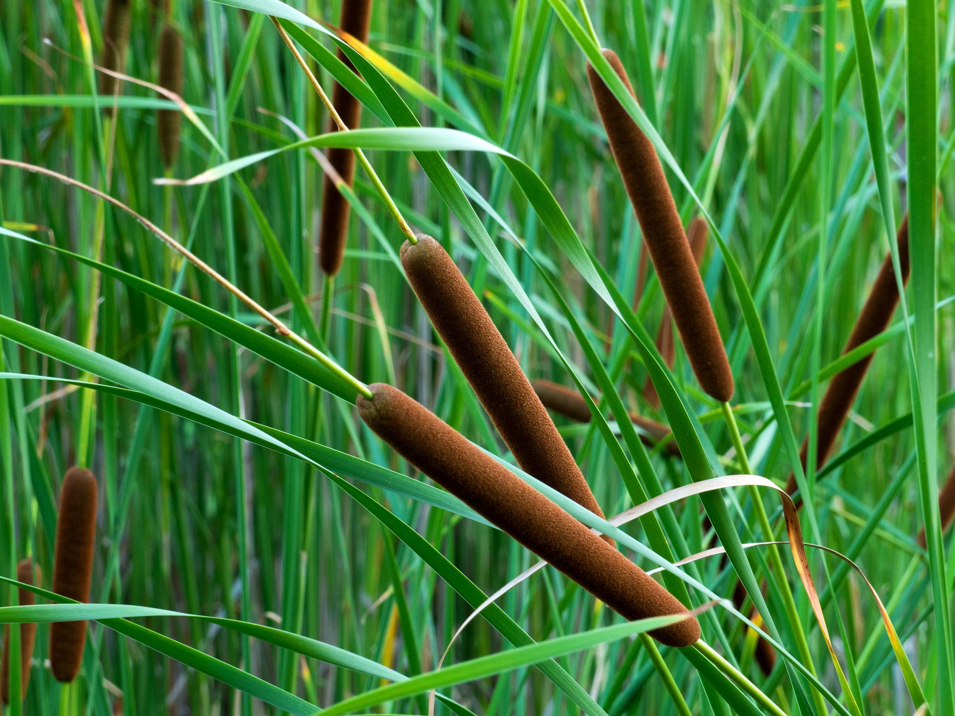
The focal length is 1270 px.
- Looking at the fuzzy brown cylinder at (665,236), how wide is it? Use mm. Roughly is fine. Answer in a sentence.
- I'd estimate 17 mm.
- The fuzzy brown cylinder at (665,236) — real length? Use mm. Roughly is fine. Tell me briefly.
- close to 160 mm
